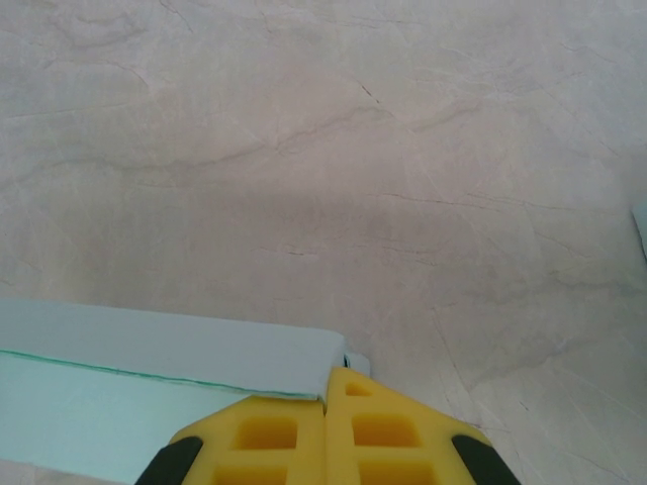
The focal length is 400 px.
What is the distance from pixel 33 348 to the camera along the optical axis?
9.9 centimetres

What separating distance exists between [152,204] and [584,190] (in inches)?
10.02

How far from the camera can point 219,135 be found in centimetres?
26.4

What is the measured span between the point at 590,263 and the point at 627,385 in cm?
5.8

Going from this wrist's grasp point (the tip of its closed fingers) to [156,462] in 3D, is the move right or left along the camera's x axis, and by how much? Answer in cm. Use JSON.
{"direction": "left", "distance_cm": 2.5}

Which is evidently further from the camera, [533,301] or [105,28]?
[105,28]

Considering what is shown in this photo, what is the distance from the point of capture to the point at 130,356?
9.5 centimetres

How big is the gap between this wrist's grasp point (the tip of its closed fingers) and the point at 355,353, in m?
0.116

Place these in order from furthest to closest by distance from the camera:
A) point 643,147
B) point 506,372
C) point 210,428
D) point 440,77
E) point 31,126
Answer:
point 31,126 > point 440,77 > point 643,147 > point 506,372 > point 210,428

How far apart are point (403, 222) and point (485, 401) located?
0.325 ft

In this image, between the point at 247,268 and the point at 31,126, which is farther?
the point at 31,126

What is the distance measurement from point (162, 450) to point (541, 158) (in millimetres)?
232

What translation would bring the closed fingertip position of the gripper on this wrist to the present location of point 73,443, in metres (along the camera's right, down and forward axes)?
(-0.067, 0.018, 0.011)

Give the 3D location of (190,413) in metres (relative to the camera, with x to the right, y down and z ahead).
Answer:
(-0.029, 0.038, 0.088)

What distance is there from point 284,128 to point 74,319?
0.179m

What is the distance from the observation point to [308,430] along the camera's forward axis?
65 mm

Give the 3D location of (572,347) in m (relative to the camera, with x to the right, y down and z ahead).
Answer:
(0.122, 0.049, 0.188)

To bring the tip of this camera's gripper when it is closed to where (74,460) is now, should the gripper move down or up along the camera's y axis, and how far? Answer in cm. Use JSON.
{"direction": "down", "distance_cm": 2.4}

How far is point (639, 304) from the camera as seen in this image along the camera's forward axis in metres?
0.189

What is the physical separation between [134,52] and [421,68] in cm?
21.6

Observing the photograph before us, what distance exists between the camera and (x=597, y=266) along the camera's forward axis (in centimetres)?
19.7

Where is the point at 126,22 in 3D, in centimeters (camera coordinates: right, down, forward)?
(-15.4, -17.7, 31.5)

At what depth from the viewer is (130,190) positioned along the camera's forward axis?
0.263 meters

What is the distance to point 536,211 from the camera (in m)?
0.211

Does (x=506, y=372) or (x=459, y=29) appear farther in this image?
(x=459, y=29)

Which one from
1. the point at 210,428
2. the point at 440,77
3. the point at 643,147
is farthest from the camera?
the point at 440,77

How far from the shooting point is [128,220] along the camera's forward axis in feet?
0.841
